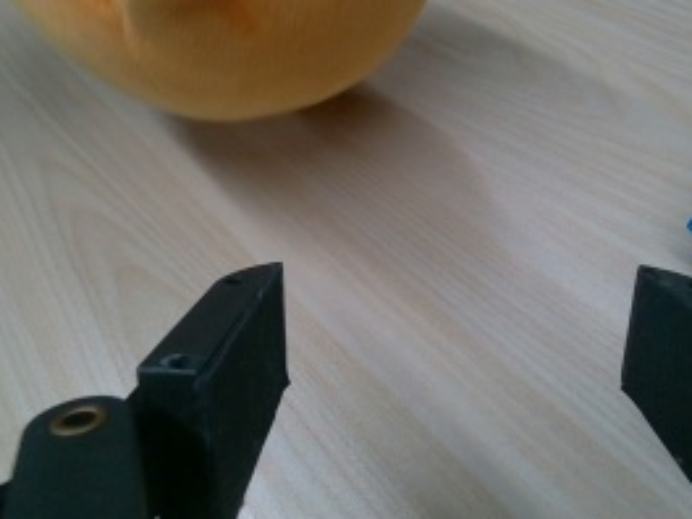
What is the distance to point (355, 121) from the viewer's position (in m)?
0.227

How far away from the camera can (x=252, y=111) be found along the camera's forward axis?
17.8 cm

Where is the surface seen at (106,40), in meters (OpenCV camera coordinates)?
(-0.065, -0.060, 0.162)

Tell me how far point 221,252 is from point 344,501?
0.318ft

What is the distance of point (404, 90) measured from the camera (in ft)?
0.760

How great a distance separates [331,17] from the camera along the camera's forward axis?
15.5 centimetres

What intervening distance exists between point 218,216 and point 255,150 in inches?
1.34

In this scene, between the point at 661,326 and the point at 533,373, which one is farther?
the point at 533,373

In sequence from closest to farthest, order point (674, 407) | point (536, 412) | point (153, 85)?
point (674, 407) < point (536, 412) < point (153, 85)

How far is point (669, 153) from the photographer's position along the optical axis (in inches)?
7.12

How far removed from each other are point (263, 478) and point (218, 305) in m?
0.084

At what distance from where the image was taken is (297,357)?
17.1 cm

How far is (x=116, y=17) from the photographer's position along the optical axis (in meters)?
0.155

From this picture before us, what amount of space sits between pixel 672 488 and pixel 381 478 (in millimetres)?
69

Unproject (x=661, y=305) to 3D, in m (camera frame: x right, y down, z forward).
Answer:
(0.049, 0.007, 0.084)

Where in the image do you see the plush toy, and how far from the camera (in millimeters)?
(226, 9), 148 millimeters

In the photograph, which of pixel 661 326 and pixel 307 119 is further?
pixel 307 119

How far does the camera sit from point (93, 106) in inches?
10.92
